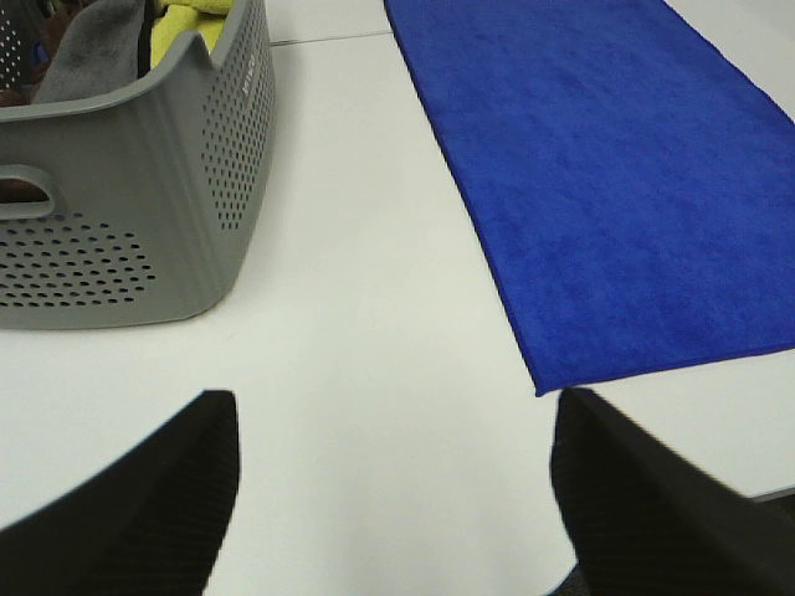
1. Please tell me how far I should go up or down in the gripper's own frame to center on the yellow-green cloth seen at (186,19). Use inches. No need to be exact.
up 3 inches
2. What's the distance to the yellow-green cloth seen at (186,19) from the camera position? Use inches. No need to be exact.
18 inches
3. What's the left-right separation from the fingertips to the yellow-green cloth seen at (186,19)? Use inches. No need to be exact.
left 6 inches
